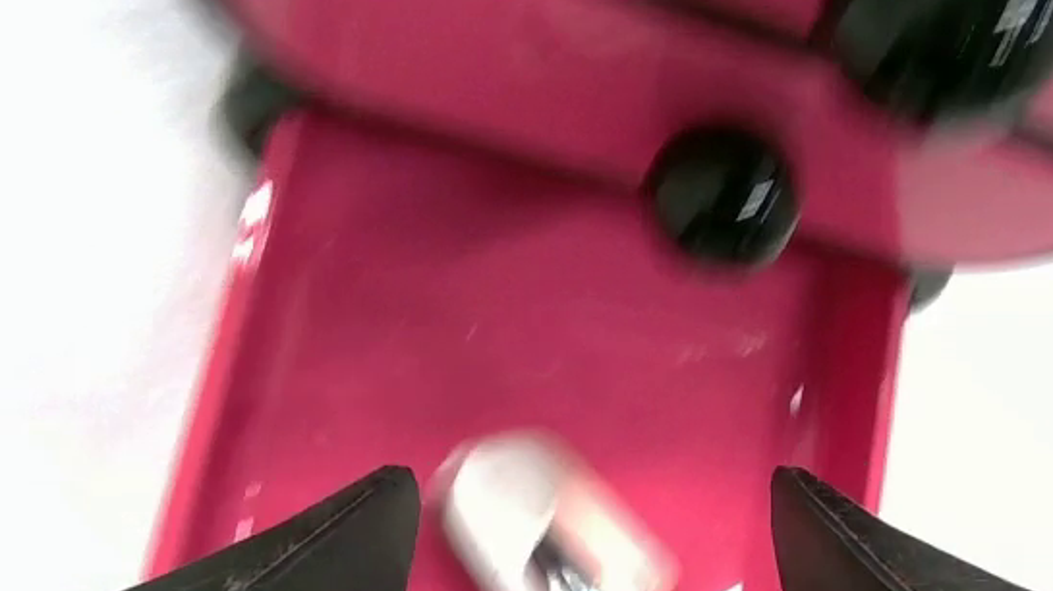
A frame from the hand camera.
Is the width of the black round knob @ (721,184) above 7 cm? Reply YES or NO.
NO
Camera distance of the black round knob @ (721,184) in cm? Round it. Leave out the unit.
14
